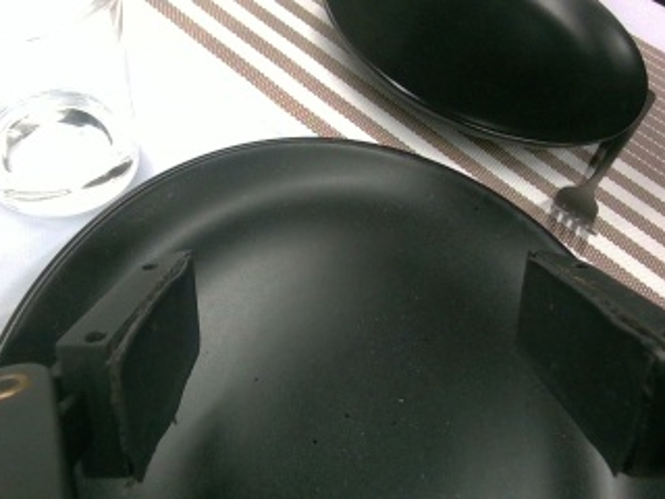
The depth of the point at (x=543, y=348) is 91 millimetres.
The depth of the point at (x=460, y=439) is 154 millimetres.
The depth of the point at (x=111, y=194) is 189 millimetres.
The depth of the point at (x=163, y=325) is 79 millimetres.
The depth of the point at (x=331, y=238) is 181 millimetres.
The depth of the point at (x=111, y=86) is 149 millimetres.
